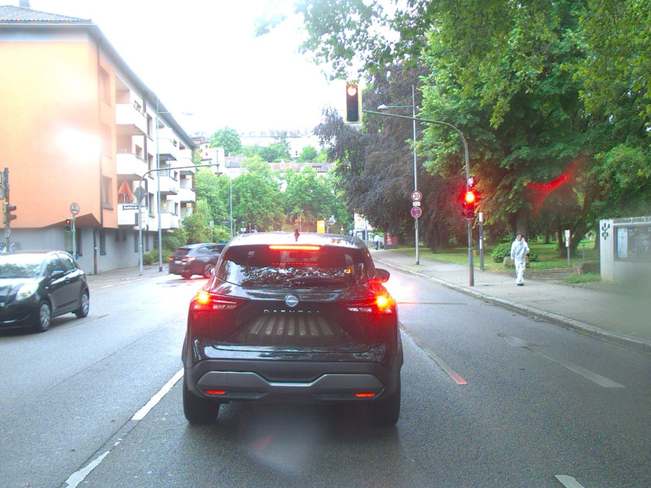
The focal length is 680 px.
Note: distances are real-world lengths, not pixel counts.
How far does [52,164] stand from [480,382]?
99.3 ft

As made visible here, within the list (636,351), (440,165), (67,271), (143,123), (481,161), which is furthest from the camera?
(143,123)

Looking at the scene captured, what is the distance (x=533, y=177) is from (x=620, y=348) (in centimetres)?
2407

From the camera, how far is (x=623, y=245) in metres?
19.7

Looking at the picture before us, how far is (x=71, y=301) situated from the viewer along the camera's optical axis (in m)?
12.8

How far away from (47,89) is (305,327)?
1265 inches

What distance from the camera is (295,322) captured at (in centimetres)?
510

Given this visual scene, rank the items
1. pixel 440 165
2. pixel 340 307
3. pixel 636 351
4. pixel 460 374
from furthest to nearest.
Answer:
pixel 440 165 → pixel 636 351 → pixel 460 374 → pixel 340 307

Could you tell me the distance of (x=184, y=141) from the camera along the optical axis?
6869 centimetres

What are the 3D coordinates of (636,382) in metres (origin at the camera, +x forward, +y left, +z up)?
(7.68, -3.54, -1.50)

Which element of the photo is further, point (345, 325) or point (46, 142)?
point (46, 142)

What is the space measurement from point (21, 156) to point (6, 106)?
2.44 metres

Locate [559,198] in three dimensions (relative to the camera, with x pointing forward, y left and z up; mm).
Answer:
(33070, -11444, 2122)

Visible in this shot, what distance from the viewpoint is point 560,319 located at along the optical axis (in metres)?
13.7

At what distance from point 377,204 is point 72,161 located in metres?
27.5

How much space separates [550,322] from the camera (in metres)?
13.6

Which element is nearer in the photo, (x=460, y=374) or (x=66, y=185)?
(x=460, y=374)

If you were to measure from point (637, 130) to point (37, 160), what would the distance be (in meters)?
28.0

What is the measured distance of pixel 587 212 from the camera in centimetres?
3668

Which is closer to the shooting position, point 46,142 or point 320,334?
point 320,334

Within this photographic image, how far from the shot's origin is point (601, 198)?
3785 cm

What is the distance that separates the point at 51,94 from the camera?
33168 millimetres

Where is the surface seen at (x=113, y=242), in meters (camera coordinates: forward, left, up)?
(39.25, 12.30, 0.08)
